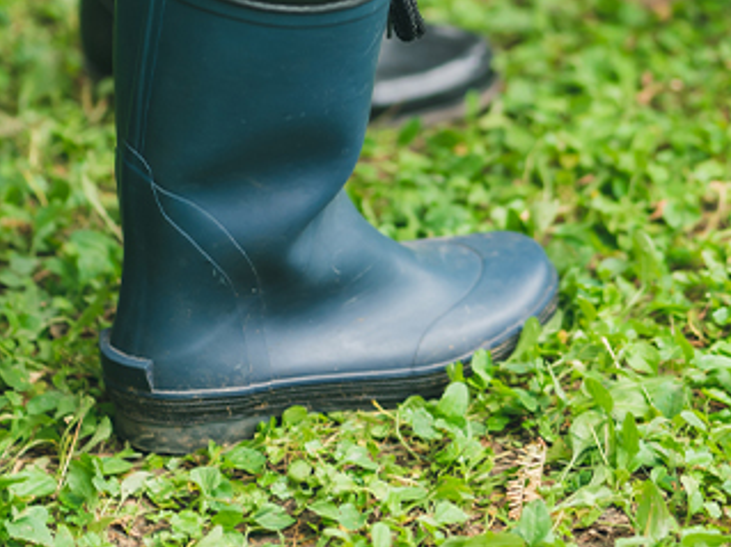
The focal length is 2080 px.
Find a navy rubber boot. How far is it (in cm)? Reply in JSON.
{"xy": [271, 181], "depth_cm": 125.1}
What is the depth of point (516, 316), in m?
1.369
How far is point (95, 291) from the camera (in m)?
1.454
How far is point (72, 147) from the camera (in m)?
1.634
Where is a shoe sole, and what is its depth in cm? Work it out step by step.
Position in the image: (271, 401)
Endpoints: (115, 429), (555, 310)
Apparent size = sqrt((555 - 115)^2 + (429 - 310)^2) = 456 px
Physical size: about 28.5 cm
Distance = focal length * physical size / apparent size = 2080 * 28.5 / 456 = 130.0 cm
